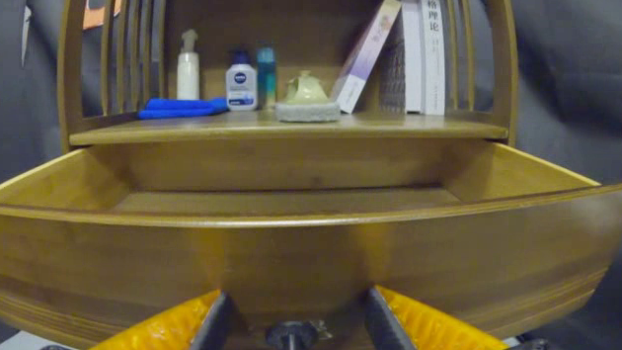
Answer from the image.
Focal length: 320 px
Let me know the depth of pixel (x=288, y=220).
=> Approximately 129 millimeters.
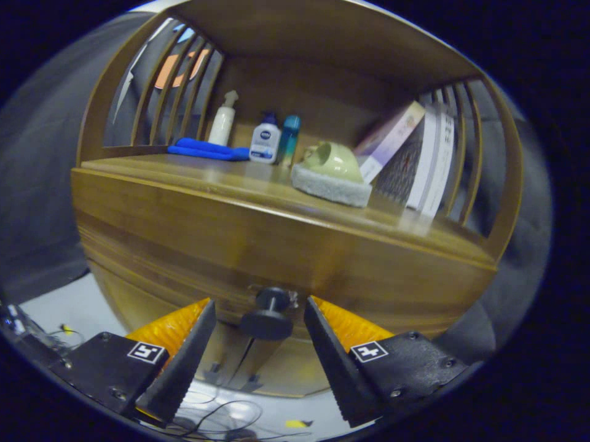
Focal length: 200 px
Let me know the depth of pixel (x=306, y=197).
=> Approximately 146 millimeters.
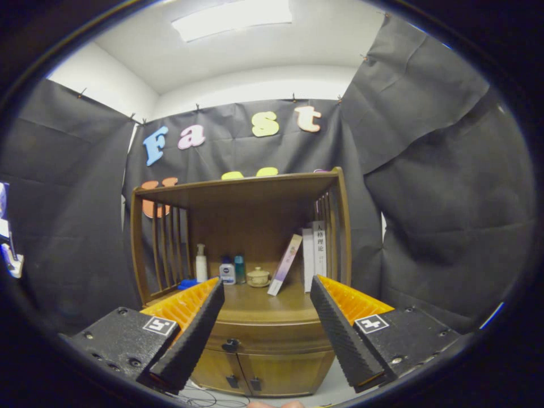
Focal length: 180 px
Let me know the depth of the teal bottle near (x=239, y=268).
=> Approximately 663 millimeters.
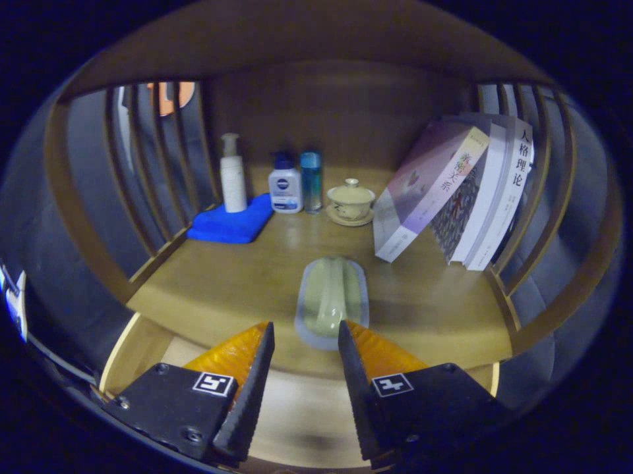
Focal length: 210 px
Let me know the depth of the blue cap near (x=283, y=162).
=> Approximately 351 millimeters.
